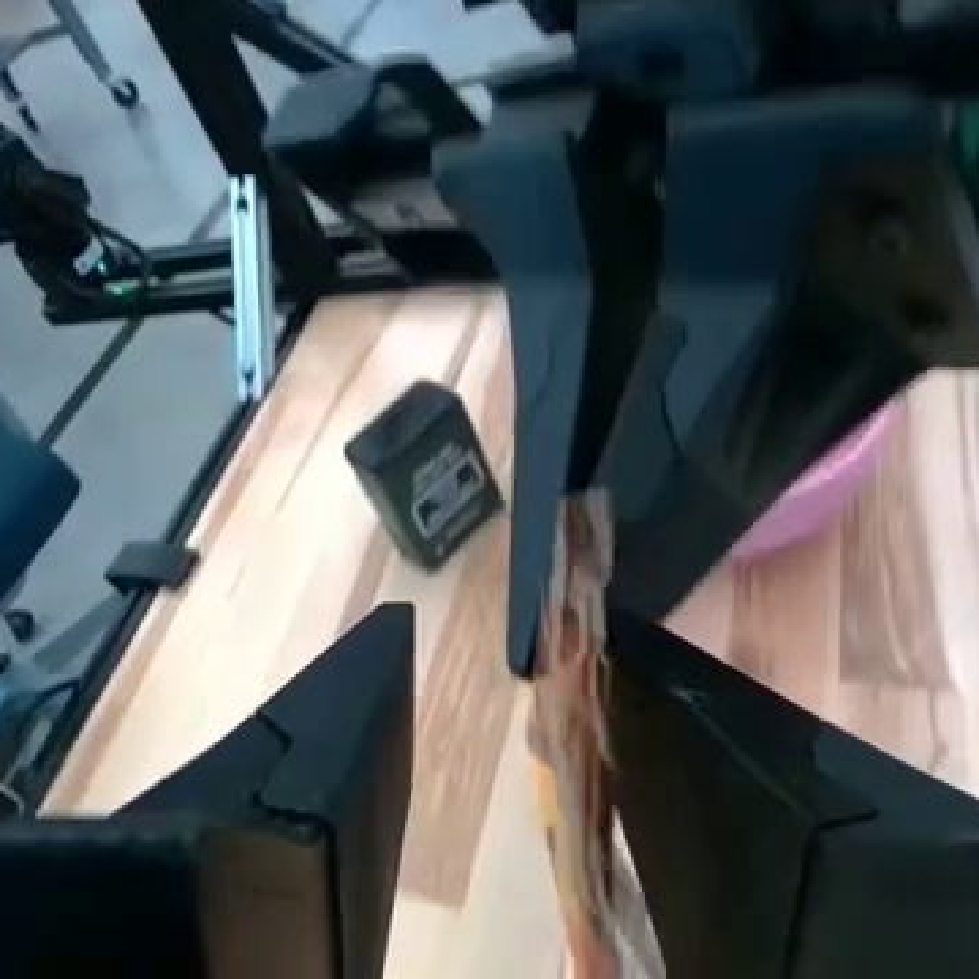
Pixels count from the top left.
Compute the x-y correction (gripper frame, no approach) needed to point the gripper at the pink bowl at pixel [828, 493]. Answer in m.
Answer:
0.145 meters right, 0.064 meters down
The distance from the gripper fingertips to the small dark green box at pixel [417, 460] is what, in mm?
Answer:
311 millimeters
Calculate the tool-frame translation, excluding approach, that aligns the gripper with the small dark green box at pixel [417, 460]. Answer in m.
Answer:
0.017 meters left, 0.076 meters down
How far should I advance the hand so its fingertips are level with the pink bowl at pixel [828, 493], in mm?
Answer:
226 millimeters
